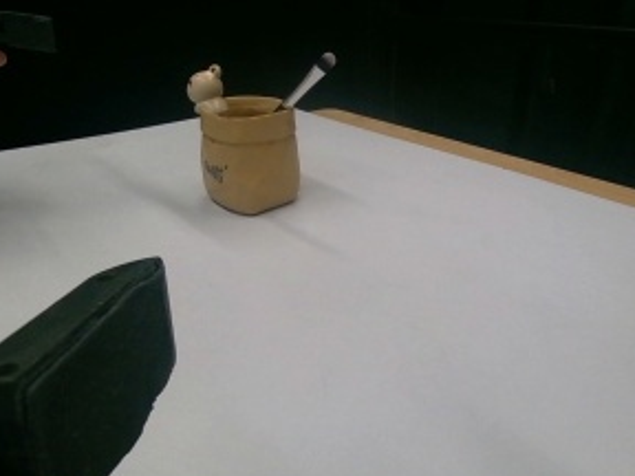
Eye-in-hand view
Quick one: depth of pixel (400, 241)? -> Estimated at 13.4 inches.
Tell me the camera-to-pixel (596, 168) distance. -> Around 74.0 inches.
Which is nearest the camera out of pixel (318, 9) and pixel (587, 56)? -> That's pixel (318, 9).
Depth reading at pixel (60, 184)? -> It's roughly 18.0 inches from the lens.
